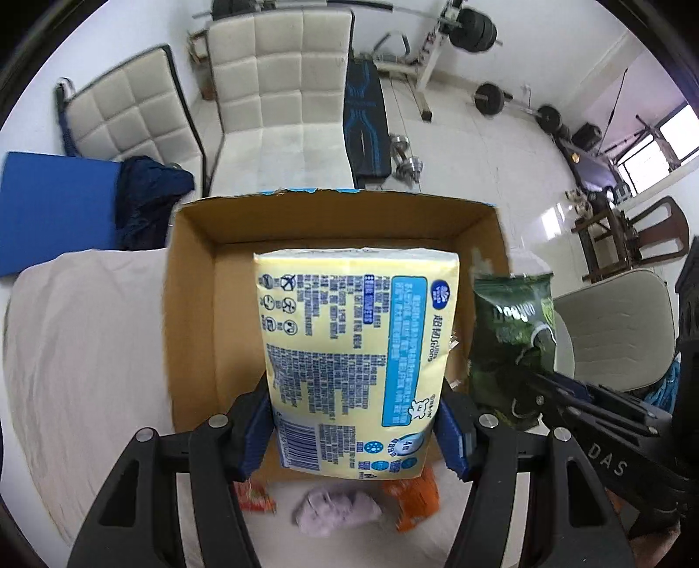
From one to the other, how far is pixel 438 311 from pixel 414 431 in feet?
0.158

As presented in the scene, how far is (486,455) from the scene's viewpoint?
63 millimetres

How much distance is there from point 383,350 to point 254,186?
69.8 centimetres

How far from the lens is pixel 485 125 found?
137.3cm

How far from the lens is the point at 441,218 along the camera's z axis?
0.270 meters

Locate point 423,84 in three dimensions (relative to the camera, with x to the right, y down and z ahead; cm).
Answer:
(45.2, -133.2, 122.6)

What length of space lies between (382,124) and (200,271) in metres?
1.126

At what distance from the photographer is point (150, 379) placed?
0.815 ft

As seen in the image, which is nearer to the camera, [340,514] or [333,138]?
[340,514]

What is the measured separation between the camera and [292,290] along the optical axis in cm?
7.8

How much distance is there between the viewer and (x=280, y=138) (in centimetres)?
68.1

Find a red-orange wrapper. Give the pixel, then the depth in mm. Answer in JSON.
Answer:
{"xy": [256, 498], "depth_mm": 228}

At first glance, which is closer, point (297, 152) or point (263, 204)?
point (263, 204)

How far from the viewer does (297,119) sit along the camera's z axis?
664mm

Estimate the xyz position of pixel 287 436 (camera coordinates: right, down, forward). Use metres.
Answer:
(-0.025, 0.054, 0.094)

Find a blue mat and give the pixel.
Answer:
[57,210]

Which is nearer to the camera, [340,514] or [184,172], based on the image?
[340,514]

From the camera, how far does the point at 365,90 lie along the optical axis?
1034 millimetres

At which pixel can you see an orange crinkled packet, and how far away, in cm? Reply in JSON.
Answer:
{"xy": [415, 494], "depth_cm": 25.3}

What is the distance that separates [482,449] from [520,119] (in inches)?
98.45

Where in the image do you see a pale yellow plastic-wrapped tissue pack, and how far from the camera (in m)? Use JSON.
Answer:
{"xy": [350, 350], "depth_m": 0.082}

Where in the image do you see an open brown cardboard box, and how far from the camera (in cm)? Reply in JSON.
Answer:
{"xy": [192, 315], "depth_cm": 23.2}

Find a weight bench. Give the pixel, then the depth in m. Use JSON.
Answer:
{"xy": [365, 122], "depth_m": 1.008}
